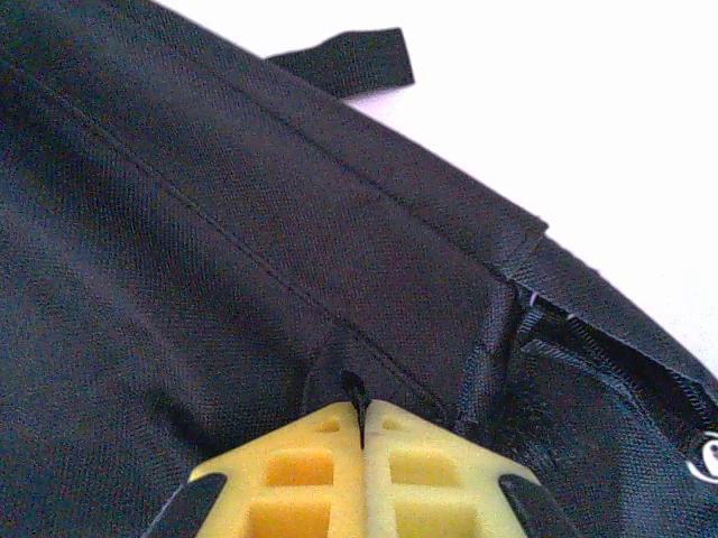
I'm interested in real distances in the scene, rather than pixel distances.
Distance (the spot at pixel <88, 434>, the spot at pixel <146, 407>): 2.1 centimeters
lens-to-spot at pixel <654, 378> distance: 13.2 centimeters
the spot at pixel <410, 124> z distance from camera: 18.3 centimeters
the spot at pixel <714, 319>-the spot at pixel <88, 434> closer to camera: the spot at pixel <88, 434>
